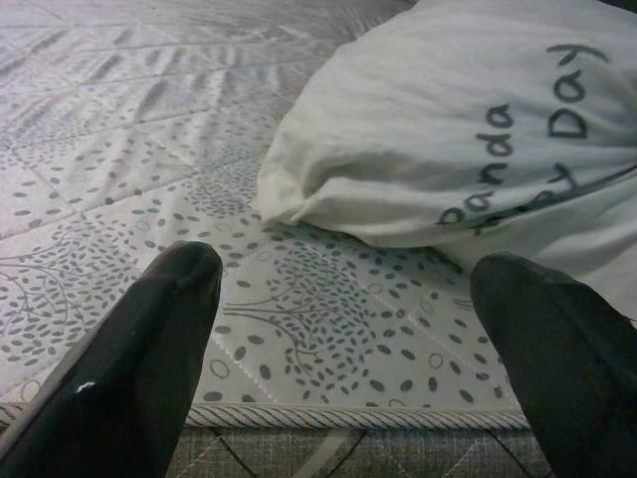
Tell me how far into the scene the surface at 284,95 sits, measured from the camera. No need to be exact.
About 21 inches.
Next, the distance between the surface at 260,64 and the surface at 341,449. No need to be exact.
About 22 inches.
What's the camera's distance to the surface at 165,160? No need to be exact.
About 14 inches.
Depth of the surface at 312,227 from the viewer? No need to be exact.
About 13 inches.
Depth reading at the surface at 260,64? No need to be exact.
About 24 inches.
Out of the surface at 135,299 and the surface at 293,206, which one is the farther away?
The surface at 293,206.
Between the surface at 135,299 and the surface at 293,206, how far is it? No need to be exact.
About 9 inches.
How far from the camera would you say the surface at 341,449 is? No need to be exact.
About 8 inches.
